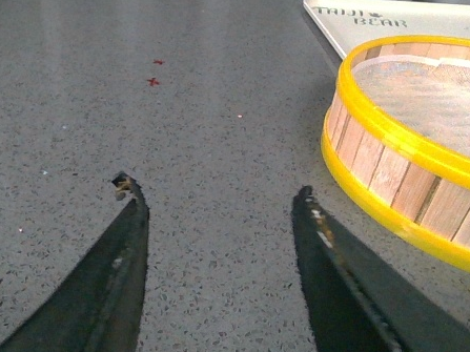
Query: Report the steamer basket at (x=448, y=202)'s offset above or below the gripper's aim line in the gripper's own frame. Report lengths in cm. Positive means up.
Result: -8.5
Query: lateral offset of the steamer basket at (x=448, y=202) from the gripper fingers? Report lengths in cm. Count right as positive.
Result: 14.1
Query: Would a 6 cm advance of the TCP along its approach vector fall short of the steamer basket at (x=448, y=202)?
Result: yes
